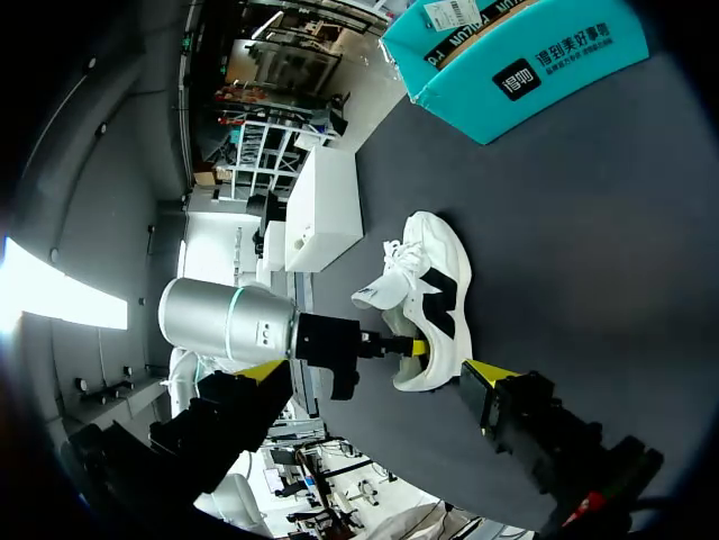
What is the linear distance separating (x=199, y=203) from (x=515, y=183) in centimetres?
559.6

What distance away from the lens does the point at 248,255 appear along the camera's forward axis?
14.024 ft

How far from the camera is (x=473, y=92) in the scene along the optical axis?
0.210m

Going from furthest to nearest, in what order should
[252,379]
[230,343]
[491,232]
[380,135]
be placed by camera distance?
[380,135] → [491,232] → [230,343] → [252,379]

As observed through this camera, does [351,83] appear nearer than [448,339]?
No

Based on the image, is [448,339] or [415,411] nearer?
[448,339]

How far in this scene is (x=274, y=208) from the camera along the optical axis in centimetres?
336.9

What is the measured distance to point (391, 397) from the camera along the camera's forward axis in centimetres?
51.1

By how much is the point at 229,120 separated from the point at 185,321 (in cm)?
342.3

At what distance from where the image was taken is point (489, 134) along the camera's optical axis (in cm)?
28.5

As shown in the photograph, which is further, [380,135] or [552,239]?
[380,135]

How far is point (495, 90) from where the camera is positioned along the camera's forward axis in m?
0.199

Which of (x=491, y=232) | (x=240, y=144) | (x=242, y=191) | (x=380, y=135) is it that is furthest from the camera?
(x=242, y=191)

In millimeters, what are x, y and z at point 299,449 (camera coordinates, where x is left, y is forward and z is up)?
(760, 1784, -1700)

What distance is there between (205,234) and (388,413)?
514.9cm

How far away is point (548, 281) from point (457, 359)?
0.574 ft

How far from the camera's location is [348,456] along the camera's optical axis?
1755 mm

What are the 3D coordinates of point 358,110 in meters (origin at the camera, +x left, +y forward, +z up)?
(0.224, 2.477, 2.124)

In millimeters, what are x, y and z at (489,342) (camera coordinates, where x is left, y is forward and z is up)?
(-168, 314, -97)

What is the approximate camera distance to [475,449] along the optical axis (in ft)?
0.983

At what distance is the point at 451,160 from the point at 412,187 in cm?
11.1

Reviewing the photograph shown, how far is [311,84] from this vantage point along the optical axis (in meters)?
3.694

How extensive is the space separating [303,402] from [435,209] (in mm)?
1346
